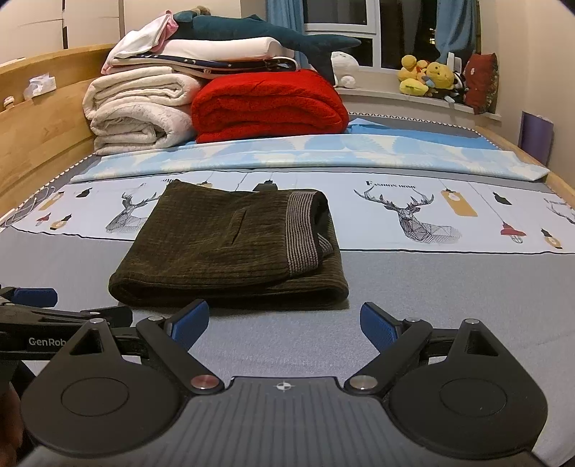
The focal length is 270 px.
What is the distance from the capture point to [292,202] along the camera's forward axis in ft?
1.247

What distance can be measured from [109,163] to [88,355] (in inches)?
43.58

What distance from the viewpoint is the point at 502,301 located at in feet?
0.959

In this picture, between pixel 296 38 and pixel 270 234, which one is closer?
pixel 270 234

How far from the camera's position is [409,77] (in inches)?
46.77

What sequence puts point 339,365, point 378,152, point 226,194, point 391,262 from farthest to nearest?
1. point 378,152
2. point 226,194
3. point 391,262
4. point 339,365

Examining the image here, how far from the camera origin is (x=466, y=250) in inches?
15.29

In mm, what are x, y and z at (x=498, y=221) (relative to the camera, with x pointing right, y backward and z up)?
(465, -454, 43)

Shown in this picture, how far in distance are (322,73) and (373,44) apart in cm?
128.7

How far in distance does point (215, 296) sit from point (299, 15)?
2.102m

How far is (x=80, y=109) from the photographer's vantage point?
2.942 feet

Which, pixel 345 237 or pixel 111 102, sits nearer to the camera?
pixel 345 237

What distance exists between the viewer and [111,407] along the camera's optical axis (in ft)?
0.135

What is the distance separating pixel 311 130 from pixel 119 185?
2.201ft

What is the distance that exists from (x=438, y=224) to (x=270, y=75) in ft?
2.454

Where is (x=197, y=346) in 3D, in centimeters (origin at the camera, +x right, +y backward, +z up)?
(-10.1, -27.9, -12.0)

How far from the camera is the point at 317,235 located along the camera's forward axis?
32.6cm

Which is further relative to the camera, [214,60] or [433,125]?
[433,125]

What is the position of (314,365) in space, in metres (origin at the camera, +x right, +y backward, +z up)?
(0.030, -0.257, -0.129)

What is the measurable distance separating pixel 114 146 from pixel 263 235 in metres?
1.063

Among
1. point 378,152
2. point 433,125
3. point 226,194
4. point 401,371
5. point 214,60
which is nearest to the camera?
point 401,371

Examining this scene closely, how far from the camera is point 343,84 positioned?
123.5 centimetres

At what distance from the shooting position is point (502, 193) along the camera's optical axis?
556 millimetres
